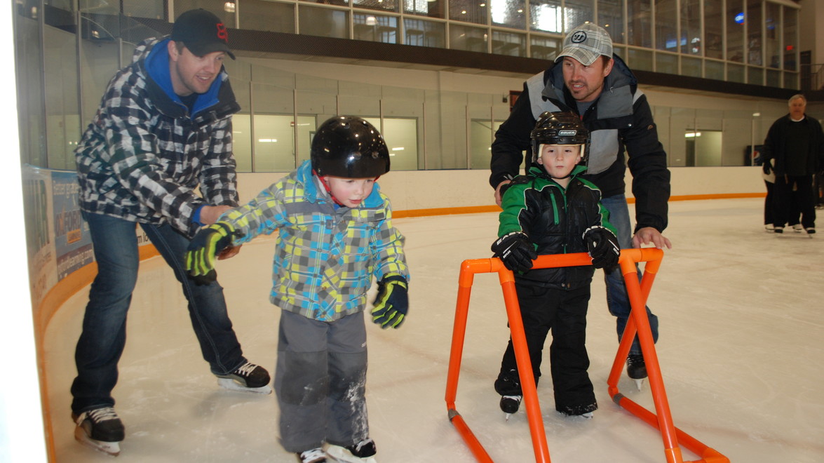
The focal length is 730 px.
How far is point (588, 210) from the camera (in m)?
2.796
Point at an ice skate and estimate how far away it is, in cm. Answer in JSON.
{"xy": [246, 379], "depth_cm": 323.5}
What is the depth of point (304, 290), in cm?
248.0
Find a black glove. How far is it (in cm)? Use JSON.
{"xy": [207, 249], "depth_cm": 225.1}
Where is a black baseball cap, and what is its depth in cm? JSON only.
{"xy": [201, 32], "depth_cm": 263.3}
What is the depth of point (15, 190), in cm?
149.1
